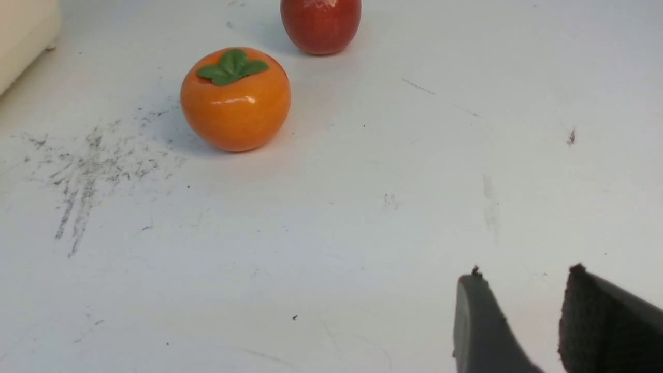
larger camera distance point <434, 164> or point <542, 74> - point <542, 74>
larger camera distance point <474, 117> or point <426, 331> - point <474, 117>
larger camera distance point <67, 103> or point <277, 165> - point <67, 103>
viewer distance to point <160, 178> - 14 in
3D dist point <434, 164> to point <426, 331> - 5 in
